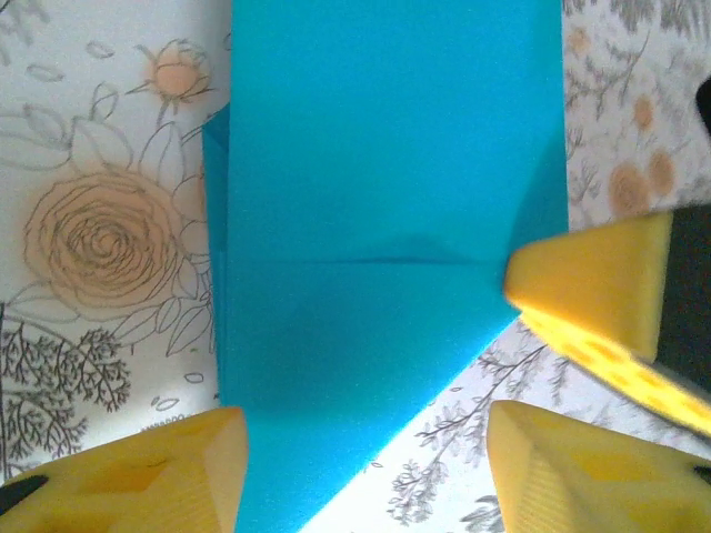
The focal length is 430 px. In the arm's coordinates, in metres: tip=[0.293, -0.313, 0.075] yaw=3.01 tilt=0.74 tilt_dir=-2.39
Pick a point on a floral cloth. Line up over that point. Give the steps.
Floral cloth: pixel (112, 86)
Where the gripper would land: (320, 404)
Error right in the picture ≈ -0.052 m
Error up in the picture ≈ 0.090 m
Picture right, in the arm's axes = (cos(yaw), sin(yaw)) = (cos(3.01), sin(3.01)) = (-0.991, 0.131)
Picture up, in the arm's axes = (-sin(yaw), cos(yaw)) = (-0.131, -0.991)
Move = error right * picture right + error up * picture up = -0.052 * (-0.991, 0.131) + 0.090 * (-0.131, -0.991) = (0.040, -0.096) m
Target = tip + move = (0.293, -0.313) + (0.040, -0.096) = (0.333, -0.409) m
Distance to move = sqrt(0.040^2 + (-0.096)^2) = 0.104 m
Already lined up (within 0.02 m)? 0.104 >= 0.02, so no
